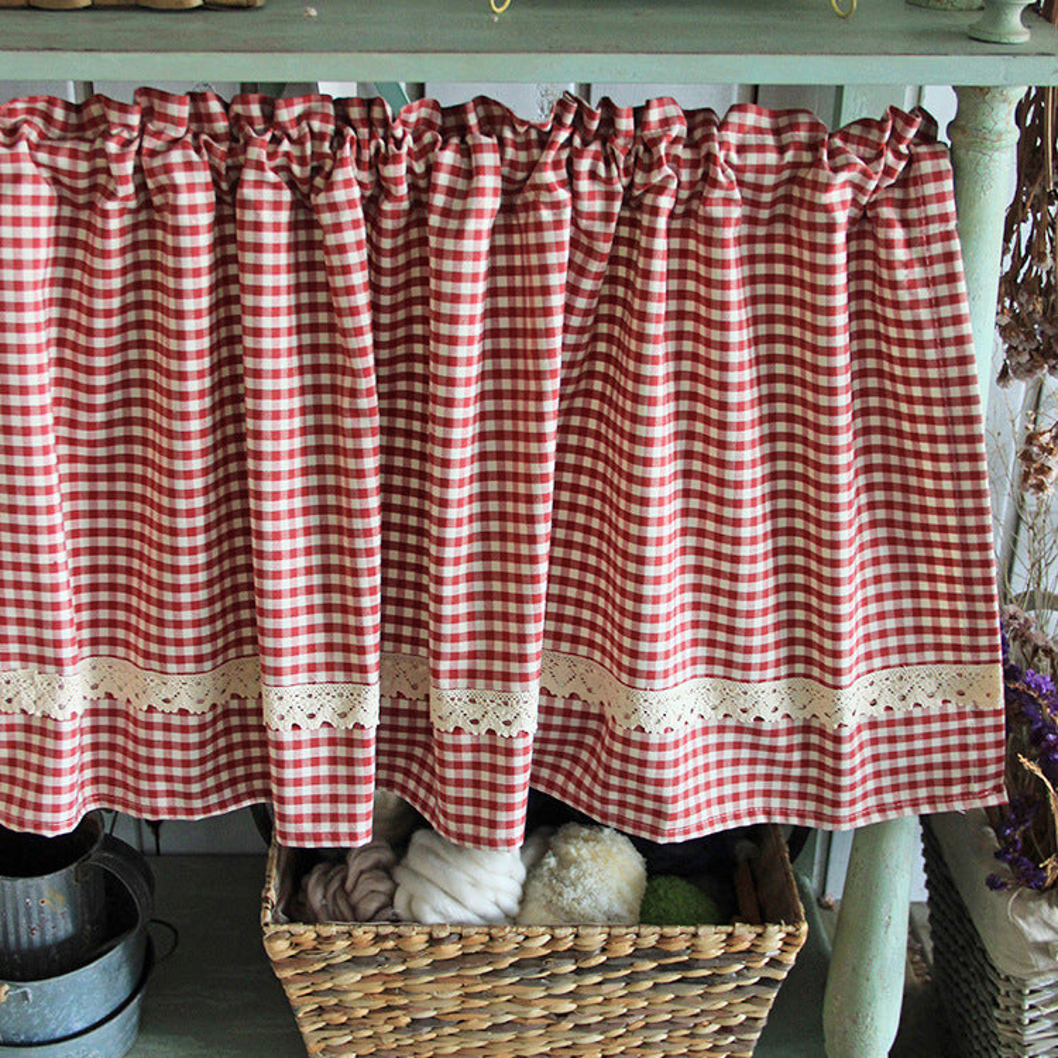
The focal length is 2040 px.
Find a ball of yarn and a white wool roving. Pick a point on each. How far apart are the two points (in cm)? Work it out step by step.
Ball of yarn: pixel (457, 882), depth ≈ 132.9 cm
White wool roving: pixel (584, 879), depth ≈ 134.4 cm
Gap across the image ≈ 8.3 cm
Depth gap = 134.4 - 132.9 = 1.5 cm
Total distance = √(gap across the image² + depth gap²) = √(8.3² + 1.5²) = 8.4 cm
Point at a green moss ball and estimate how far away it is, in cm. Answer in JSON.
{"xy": [677, 903], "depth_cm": 135.6}
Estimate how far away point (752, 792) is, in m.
1.310
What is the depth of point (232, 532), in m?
1.269
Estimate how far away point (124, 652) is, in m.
1.291
